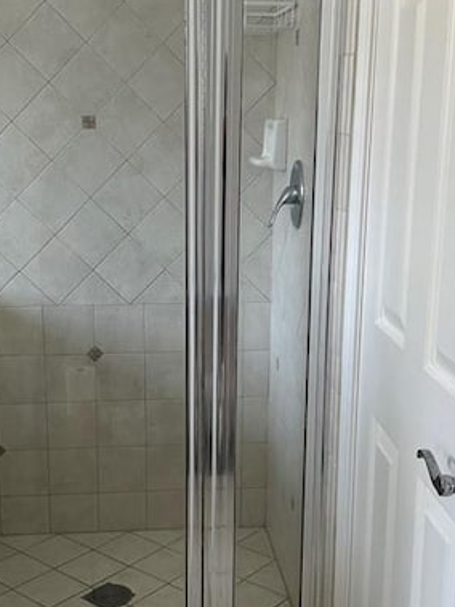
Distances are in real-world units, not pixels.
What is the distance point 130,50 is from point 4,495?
4.13 feet

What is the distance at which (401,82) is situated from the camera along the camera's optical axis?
157cm

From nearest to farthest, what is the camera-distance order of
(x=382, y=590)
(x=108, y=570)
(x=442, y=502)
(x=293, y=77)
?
(x=442, y=502), (x=382, y=590), (x=293, y=77), (x=108, y=570)

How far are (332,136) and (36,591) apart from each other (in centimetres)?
138

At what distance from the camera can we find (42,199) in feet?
7.97

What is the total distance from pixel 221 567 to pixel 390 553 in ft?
2.02

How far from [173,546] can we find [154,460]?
0.81 feet

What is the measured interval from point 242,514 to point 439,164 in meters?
1.11

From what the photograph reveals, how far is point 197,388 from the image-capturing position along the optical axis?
213 cm

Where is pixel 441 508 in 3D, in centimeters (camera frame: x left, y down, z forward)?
(-32, 31, 139)

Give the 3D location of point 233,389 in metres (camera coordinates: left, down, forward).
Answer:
(-0.01, 0.21, 2.13)

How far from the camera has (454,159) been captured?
133cm

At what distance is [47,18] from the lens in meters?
2.33

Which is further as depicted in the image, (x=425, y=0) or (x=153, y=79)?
(x=153, y=79)

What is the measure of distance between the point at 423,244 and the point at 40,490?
1498 millimetres

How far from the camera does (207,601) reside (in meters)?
2.15

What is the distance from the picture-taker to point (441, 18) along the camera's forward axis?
4.52 feet

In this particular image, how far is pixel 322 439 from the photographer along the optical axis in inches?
79.9

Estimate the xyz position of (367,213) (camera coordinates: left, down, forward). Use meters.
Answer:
(-0.27, -0.17, 1.77)

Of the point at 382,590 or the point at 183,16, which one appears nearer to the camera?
the point at 382,590

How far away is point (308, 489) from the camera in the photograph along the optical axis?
2.10 m

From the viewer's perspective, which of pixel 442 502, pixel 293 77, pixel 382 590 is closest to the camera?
pixel 442 502

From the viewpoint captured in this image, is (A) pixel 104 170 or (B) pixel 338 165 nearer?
(B) pixel 338 165
